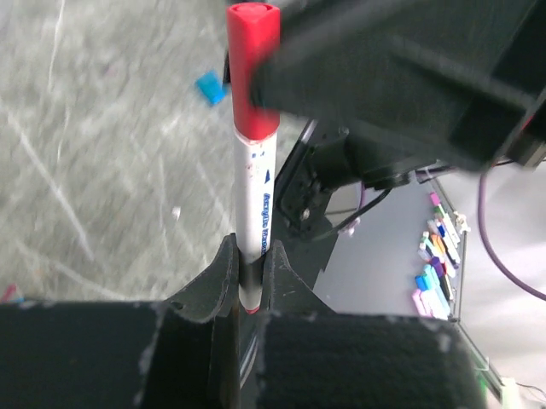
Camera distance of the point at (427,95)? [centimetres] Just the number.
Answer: 9.2
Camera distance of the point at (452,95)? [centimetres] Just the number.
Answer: 9.5
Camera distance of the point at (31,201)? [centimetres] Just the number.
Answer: 23.3
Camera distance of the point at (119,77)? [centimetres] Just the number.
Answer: 29.6
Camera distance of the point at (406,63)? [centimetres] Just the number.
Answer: 8.3
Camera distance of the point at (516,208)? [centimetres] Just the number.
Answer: 82.9
